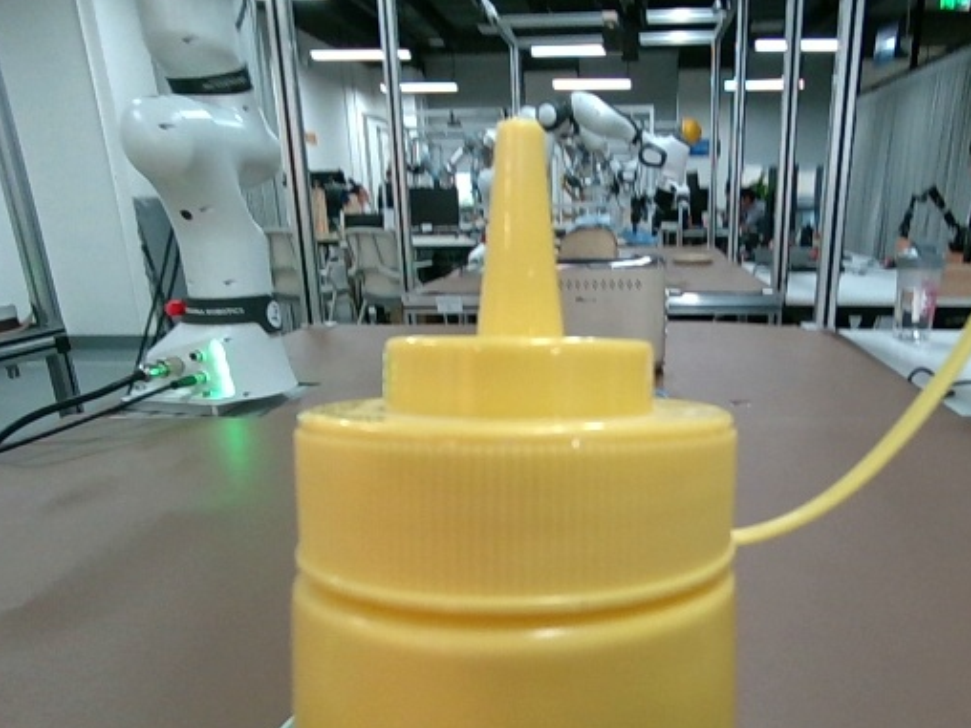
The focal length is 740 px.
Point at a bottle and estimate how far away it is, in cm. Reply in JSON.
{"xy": [515, 593], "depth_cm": 8.0}
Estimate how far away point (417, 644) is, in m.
0.081
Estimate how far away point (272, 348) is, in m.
1.047
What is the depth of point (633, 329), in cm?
115.0
